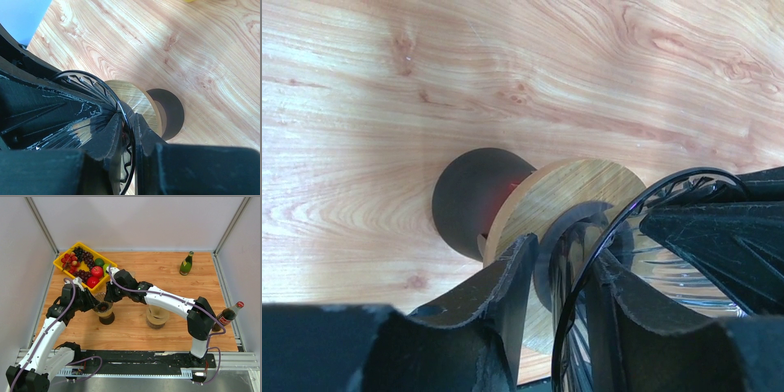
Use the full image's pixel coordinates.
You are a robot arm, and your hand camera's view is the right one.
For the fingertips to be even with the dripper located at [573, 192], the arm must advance 2.6 centimeters.
